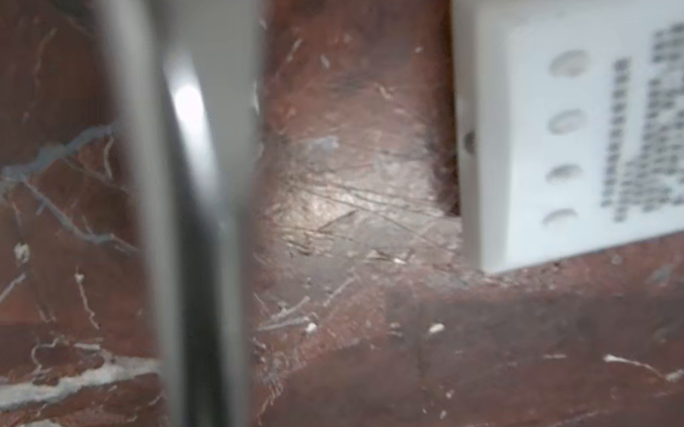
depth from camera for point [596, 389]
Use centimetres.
15.6 cm
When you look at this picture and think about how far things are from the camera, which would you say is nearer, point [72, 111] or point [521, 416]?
Point [72, 111]
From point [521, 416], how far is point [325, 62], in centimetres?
11.3 cm
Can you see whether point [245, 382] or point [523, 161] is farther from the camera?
Point [245, 382]
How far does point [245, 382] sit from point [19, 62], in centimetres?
8.9 cm
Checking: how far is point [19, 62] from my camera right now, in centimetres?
7.9 cm
